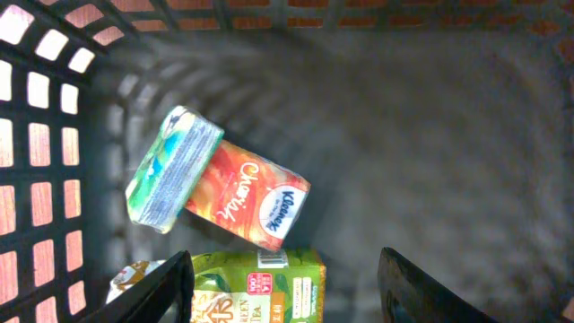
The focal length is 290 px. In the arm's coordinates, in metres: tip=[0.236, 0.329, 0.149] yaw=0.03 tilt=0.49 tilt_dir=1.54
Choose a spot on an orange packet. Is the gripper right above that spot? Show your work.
Orange packet: pixel (249, 193)
Spot straight below the gripper: (281, 216)
Gap right in the picture ≈ -0.021 m
Gap up in the picture ≈ 0.016 m
Picture right, in the arm's axes = (cos(yaw), sin(yaw)) = (cos(0.03), sin(0.03)) = (1.000, 0.030)
Picture up, in the arm's axes = (-sin(yaw), cos(yaw)) = (-0.030, 1.000)
Move = gap right * picture right + gap up * picture up = -0.021 * (1.000, 0.030) + 0.016 * (-0.030, 1.000) = (-0.021, 0.015) m
Goal = tip + move = (0.236, 0.329) + (-0.021, 0.015) = (0.215, 0.344) m
Length of the move = sqrt((-0.021)^2 + 0.015^2) = 0.026 m
Lined up (within 0.02 m)? 0.026 >= 0.02, so no
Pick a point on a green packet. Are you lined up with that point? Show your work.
Green packet: pixel (262, 286)
Spot straight below the gripper: (281, 216)
Gap right in the picture ≈ -0.011 m
Gap up in the picture ≈ -0.039 m
Picture right, in the arm's axes = (cos(yaw), sin(yaw)) = (cos(0.03), sin(0.03)) = (1.000, 0.030)
Picture up, in the arm's axes = (-sin(yaw), cos(yaw)) = (-0.030, 1.000)
Move = gap right * picture right + gap up * picture up = -0.011 * (1.000, 0.030) + (-0.039) * (-0.030, 1.000) = (-0.010, -0.039) m
Goal = tip + move = (0.236, 0.329) + (-0.010, -0.039) = (0.226, 0.290) m
Length of the move = sqrt((-0.010)^2 + (-0.039)^2) = 0.040 m
Lined up (within 0.02 m)? 0.040 >= 0.02, so no
